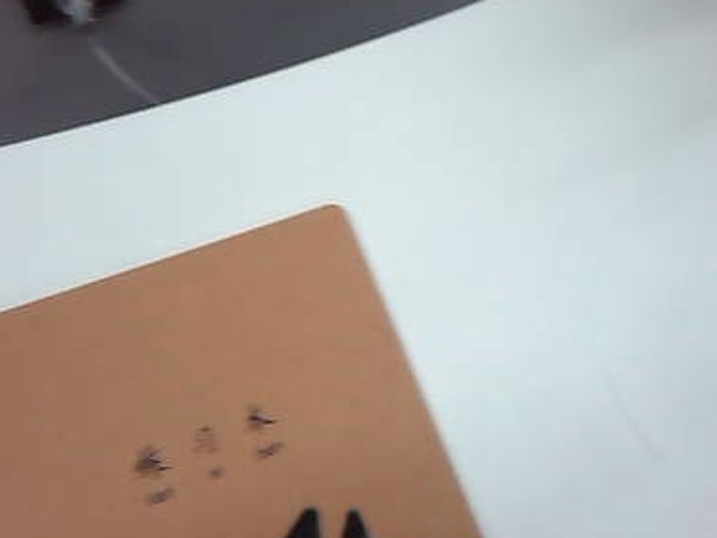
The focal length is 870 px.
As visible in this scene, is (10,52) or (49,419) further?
(10,52)

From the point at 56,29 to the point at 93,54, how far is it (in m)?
0.056

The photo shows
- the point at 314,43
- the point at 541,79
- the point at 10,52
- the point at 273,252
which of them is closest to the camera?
the point at 273,252

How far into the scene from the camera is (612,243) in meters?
0.406

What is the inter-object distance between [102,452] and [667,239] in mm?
266

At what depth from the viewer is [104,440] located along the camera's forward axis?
35.7 centimetres

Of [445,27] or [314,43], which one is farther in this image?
[314,43]

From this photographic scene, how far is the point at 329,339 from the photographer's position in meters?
0.379

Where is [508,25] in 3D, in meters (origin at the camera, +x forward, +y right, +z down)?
(0.444, 0.078, -0.127)

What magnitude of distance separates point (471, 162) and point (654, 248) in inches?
3.76

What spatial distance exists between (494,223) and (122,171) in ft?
0.566

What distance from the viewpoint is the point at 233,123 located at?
0.414m

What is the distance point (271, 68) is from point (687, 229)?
0.710 m

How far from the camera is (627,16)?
450 millimetres

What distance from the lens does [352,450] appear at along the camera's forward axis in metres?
0.363

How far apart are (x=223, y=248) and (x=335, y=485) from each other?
4.40 inches

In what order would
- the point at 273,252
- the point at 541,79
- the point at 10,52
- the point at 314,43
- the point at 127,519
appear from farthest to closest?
the point at 314,43 > the point at 10,52 > the point at 541,79 > the point at 273,252 > the point at 127,519

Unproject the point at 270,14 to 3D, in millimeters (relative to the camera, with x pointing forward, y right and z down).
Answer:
(949, -98, -280)

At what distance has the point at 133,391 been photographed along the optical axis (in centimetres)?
36.4

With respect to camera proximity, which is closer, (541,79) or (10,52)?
(541,79)

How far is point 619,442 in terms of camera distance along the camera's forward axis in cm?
37.3

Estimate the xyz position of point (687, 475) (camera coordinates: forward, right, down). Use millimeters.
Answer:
(370, 139, 87)

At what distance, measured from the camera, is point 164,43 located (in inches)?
36.36
